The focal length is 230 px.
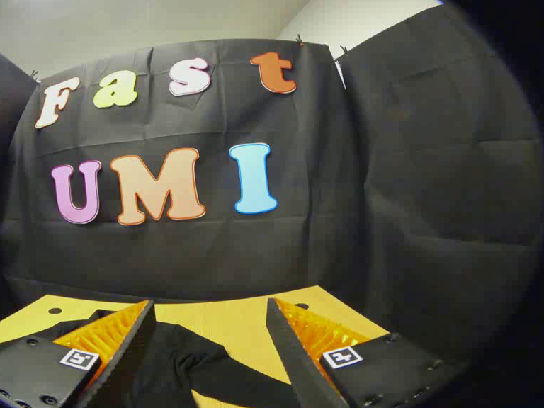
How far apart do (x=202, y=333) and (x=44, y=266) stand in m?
0.866

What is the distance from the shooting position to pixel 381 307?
2.934 feet

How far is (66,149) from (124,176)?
14.91 inches

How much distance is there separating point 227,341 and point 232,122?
850 millimetres

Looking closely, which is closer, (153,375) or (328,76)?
(153,375)

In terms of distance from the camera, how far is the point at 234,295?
2.706ft

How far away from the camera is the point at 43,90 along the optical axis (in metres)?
0.676

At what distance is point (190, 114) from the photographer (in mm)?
852

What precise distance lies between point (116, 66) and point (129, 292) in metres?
1.265

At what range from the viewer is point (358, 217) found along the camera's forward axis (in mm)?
941

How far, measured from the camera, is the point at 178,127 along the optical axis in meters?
0.840

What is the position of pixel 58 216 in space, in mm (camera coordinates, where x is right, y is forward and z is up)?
(-907, 695, -47)

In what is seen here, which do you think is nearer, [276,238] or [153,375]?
[153,375]

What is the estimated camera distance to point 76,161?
0.734 meters

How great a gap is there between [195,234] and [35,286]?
3.000 ft

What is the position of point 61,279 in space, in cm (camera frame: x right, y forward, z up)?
(-90.3, 66.5, -38.3)

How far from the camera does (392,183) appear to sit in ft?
2.867

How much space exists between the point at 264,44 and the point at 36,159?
4.342 ft

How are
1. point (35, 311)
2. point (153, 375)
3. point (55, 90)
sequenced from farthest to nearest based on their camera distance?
point (55, 90), point (35, 311), point (153, 375)

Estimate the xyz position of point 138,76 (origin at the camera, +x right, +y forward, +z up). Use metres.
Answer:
(-0.570, 0.823, 0.711)

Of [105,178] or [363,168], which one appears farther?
[363,168]

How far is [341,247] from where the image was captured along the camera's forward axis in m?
0.920

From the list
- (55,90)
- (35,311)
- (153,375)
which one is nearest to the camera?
(153,375)
